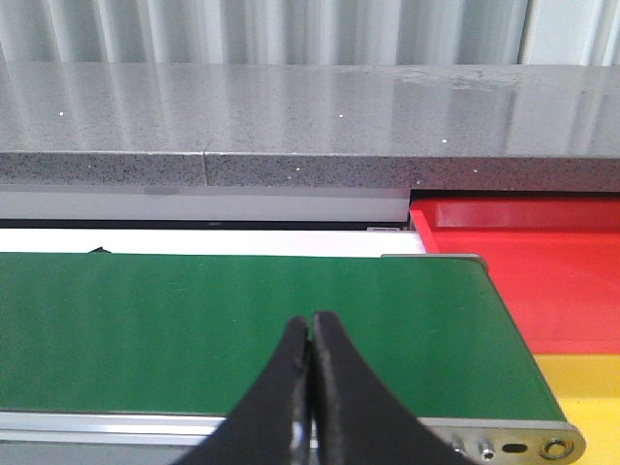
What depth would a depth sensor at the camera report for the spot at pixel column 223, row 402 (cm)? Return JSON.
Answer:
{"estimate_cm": 24.1}
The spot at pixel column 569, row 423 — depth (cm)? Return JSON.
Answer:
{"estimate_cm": 23.0}
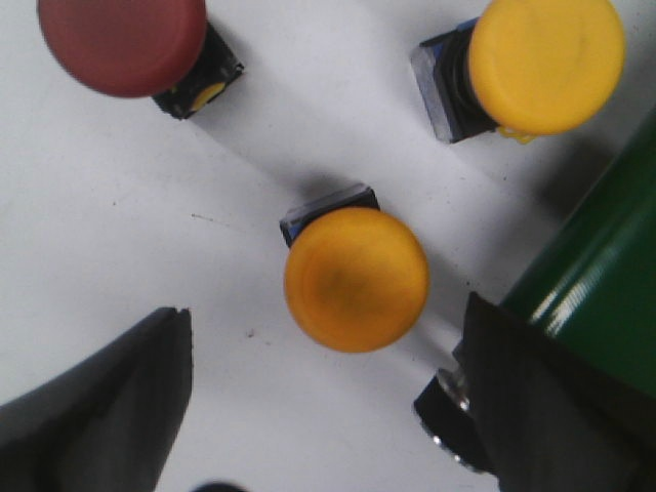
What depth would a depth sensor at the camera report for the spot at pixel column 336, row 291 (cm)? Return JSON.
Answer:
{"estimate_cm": 12.9}
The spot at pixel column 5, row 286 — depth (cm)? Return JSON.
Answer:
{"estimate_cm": 20.0}
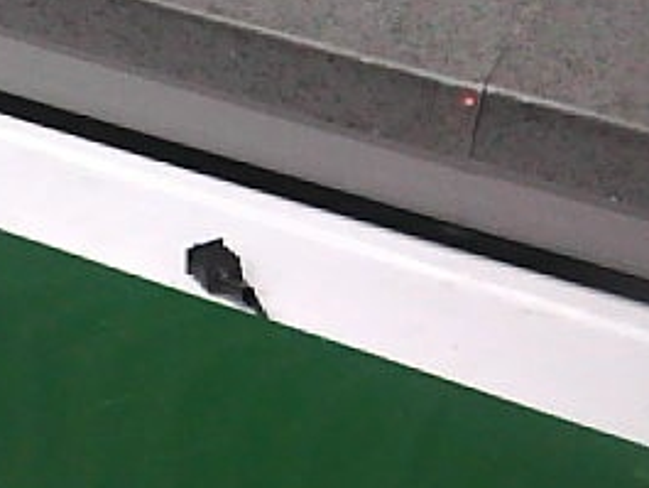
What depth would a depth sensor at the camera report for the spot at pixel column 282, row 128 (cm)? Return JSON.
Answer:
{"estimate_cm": 61.6}
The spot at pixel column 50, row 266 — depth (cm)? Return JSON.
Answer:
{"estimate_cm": 46.0}
